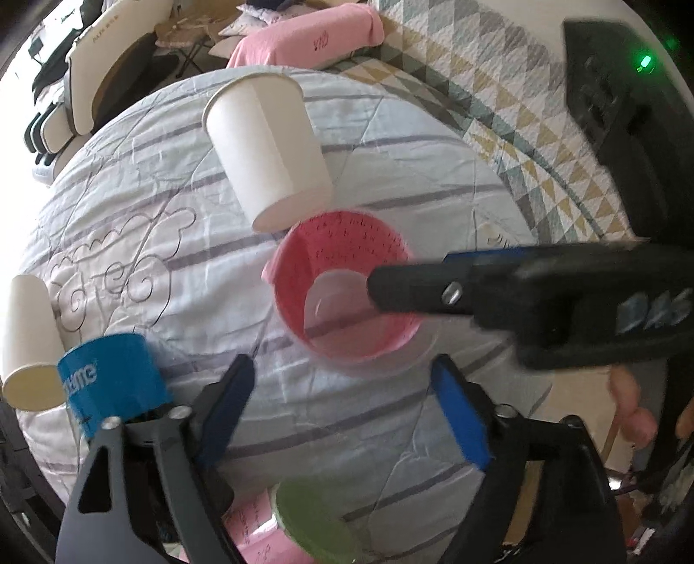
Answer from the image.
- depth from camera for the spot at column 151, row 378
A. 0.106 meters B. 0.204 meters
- A
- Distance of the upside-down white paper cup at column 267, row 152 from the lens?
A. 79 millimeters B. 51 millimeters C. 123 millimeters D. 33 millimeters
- C
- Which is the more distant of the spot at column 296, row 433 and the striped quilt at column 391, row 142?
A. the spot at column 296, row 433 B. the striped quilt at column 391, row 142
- B
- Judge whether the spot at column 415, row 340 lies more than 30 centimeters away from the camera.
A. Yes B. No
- B
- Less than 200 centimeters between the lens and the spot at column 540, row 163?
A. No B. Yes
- B
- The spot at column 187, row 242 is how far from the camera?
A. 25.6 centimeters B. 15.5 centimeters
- B
